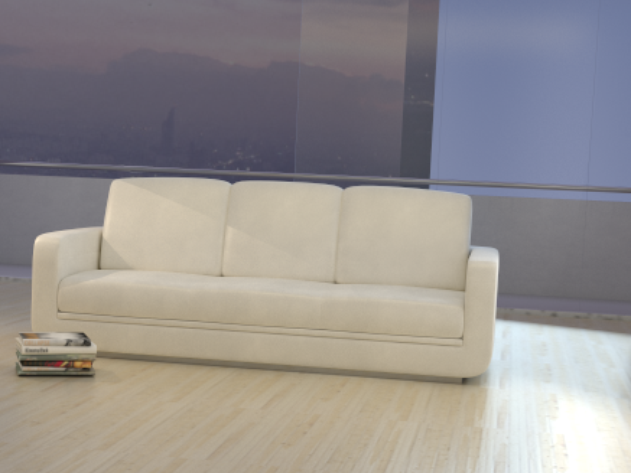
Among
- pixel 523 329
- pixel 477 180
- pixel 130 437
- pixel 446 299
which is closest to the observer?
pixel 130 437

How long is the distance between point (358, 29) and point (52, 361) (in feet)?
13.9

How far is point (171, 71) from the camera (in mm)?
14276

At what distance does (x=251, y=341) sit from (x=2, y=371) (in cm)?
114

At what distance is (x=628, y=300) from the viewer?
870 centimetres

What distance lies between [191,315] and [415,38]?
363 centimetres

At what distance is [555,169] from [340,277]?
2.89 meters

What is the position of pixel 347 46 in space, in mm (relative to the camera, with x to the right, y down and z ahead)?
(215, -1306, 8902)

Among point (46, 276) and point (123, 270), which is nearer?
point (46, 276)

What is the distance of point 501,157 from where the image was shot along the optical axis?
8.79 meters

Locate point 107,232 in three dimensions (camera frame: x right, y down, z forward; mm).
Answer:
(-1068, -18, 6530)

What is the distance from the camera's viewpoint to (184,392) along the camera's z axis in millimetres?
5179

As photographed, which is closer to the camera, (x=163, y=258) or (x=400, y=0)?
(x=163, y=258)

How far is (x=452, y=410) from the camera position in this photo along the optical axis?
5.10m

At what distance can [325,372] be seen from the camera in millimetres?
5838

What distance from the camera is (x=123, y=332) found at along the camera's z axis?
5.94 metres

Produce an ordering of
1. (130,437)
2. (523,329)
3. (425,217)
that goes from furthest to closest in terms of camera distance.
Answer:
(523,329) > (425,217) > (130,437)

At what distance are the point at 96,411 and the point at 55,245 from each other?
1481mm

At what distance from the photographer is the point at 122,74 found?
13971mm

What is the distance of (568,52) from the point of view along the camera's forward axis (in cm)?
869

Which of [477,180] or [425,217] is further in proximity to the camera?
[477,180]

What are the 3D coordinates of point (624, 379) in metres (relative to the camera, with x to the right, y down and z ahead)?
(1.45, 0.68, 6.11)

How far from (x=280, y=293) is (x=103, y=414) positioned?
139 cm
